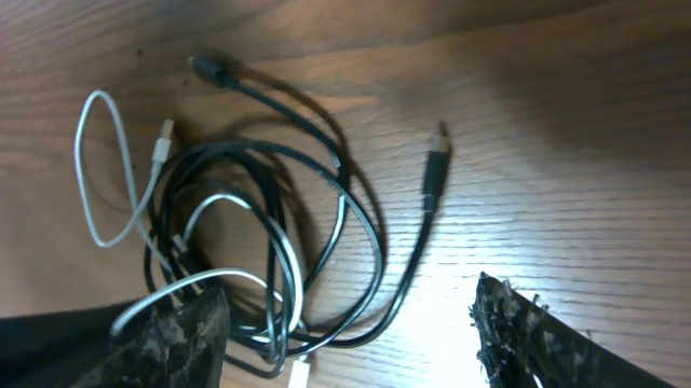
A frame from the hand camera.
| jaw tip to the small plug at [439, 150] distance | 85 mm |
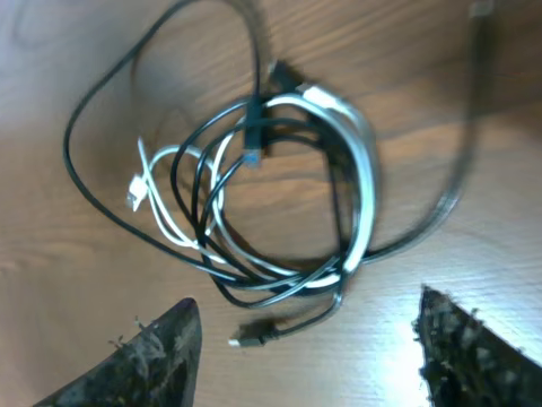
| jaw tip to the small plug at [256, 332] distance | 171 mm |
